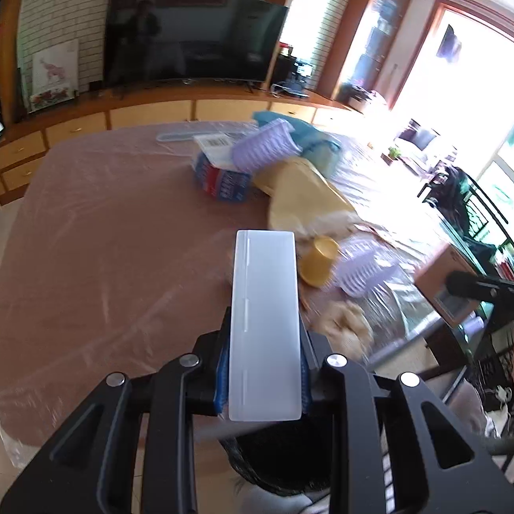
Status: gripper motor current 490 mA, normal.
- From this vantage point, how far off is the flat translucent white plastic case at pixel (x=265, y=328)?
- 0.089 metres.
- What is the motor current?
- 490 mA
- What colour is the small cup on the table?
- The cup is yellow-orange.
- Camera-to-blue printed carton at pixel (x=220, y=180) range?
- 0.252 metres.
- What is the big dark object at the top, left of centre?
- It is a flat-screen TV.
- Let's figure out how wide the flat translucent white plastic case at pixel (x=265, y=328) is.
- 0.026 metres.
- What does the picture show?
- A black gripper holds a translucent white plastic case near a covered table with assorted items on it, in a room with a TV and a bright window.
